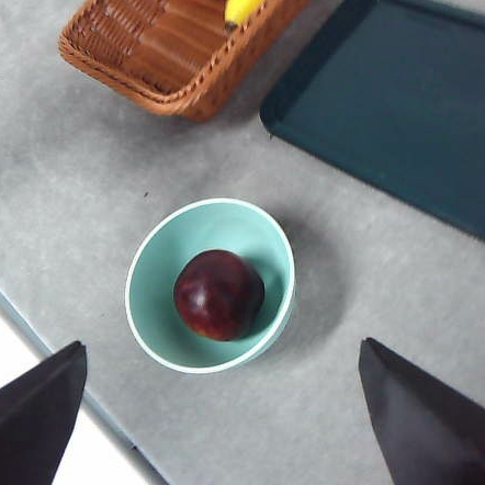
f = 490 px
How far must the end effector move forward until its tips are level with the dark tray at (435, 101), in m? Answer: 0.278 m
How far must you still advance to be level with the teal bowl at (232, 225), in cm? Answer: 22.2 cm
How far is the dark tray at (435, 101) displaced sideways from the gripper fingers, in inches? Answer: right 6.2 in
